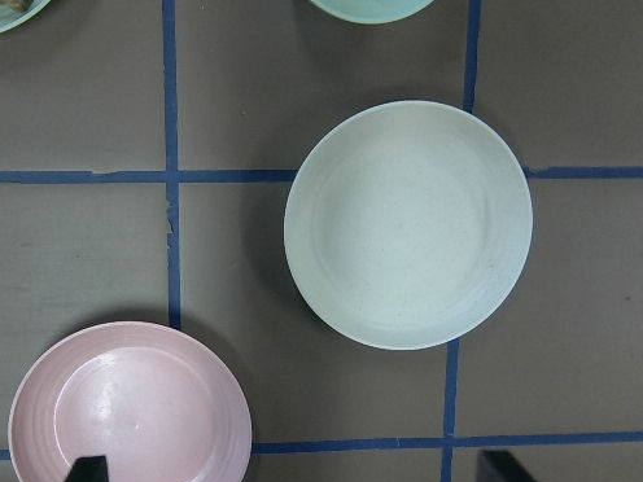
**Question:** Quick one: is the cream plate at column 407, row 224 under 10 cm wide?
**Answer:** nope

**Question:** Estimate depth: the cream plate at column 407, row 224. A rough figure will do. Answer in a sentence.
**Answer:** In this image, the depth of the cream plate at column 407, row 224 is roughly 50 cm.

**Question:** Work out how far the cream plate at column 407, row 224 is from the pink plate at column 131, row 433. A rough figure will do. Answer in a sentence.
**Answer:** The cream plate at column 407, row 224 and the pink plate at column 131, row 433 sit about 30 cm from each other.

